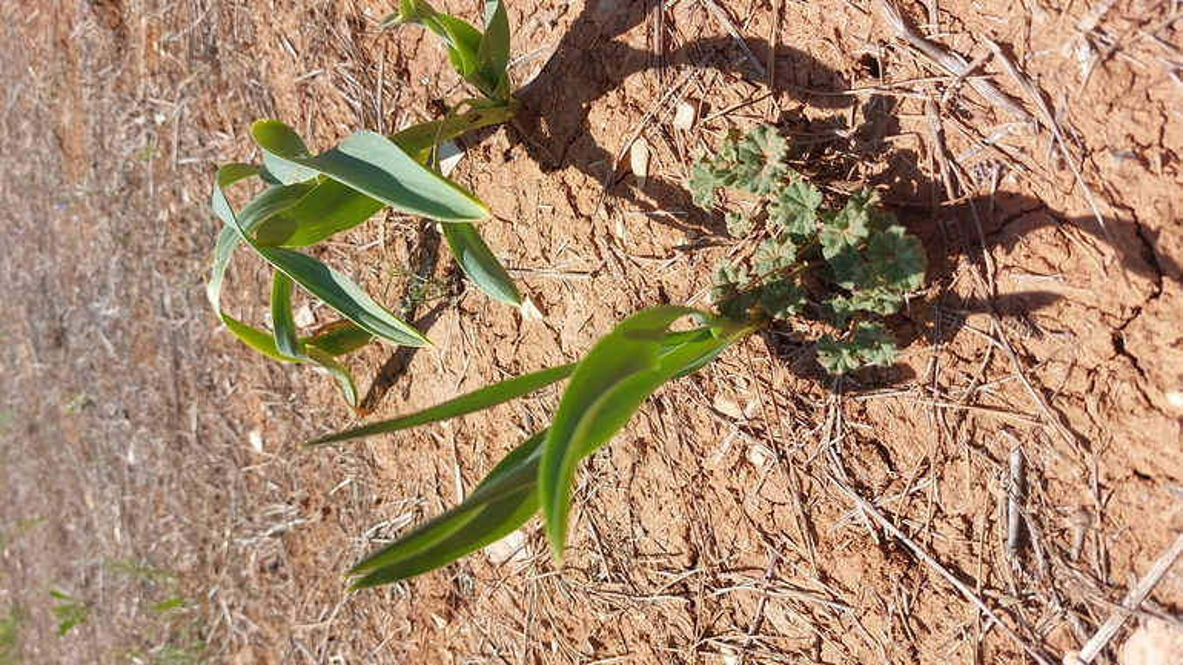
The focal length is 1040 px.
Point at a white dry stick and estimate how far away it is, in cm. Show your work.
Position in the image: (1016, 501)
Opposite edges: (1013, 555), (1019, 447)
Size in pixels = sqrt((1019 - 1013)^2 + (555 - 447)^2) = 108 px
True size ≈ 5.2 cm
Distance from the camera = focal length * true size / size in pixels = 1040 * 5.2 / 108 = 50.1 cm
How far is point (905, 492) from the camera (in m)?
0.532
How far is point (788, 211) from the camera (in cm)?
49.3
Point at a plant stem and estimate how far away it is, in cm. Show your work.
Position in the image: (452, 128)
Opposite edges: (398, 146), (521, 103)
Size in pixels = sqrt((521 - 398)^2 + (146 - 103)^2) = 130 px
True size ≈ 7.3 cm
Distance from the camera = focal length * true size / size in pixels = 1040 * 7.3 / 130 = 58.4 cm
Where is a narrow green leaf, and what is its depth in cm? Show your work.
Position in the image: (458, 406)
Opposite edges: (308, 443), (572, 369)
Size in pixels = sqrt((572 - 308)^2 + (443 - 369)^2) = 274 px
True size ≈ 12.3 cm
Distance from the camera = focal length * true size / size in pixels = 1040 * 12.3 / 274 = 46.7 cm
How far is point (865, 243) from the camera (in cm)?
48.8
